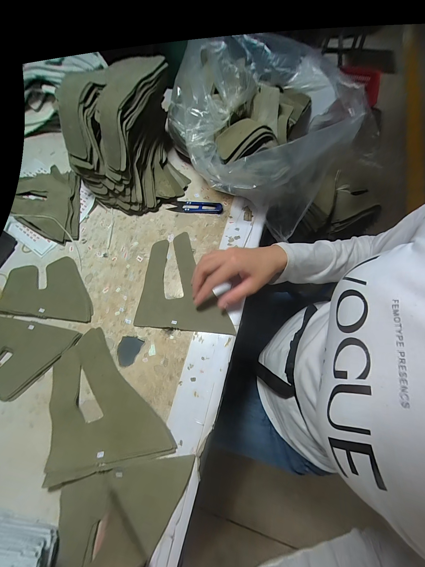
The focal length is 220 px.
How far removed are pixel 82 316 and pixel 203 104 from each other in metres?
0.367

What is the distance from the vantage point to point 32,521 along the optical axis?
25.2 centimetres

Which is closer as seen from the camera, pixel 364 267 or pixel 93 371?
pixel 364 267

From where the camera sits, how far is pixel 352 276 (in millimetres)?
235

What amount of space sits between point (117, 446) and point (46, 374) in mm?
144

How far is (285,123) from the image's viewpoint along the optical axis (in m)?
0.361

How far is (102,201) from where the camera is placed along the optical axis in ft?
1.316

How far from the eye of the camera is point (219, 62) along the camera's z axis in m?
0.332

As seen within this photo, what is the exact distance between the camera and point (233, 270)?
0.295m

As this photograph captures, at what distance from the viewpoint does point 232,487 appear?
3.184 feet

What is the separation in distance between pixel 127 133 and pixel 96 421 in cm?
40.6

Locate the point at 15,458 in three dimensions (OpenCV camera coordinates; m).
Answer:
(-0.245, 0.218, 0.274)

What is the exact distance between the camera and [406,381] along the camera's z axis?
161mm

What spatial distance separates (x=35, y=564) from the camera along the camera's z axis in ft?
0.651

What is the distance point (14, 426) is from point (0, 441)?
0.072 ft

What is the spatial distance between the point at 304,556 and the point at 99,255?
0.478 metres

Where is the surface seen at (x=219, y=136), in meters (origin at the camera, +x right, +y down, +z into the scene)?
(0.011, -0.227, 0.339)

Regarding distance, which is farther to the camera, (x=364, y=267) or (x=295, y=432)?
(x=295, y=432)

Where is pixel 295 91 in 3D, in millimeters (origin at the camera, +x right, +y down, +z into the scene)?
(147, -342, 389)

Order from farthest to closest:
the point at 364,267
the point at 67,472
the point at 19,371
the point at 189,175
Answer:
the point at 189,175
the point at 19,371
the point at 67,472
the point at 364,267

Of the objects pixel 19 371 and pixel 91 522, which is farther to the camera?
pixel 19 371

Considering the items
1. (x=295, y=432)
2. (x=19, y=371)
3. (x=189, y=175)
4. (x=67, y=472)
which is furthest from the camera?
(x=189, y=175)

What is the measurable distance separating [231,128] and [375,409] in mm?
377
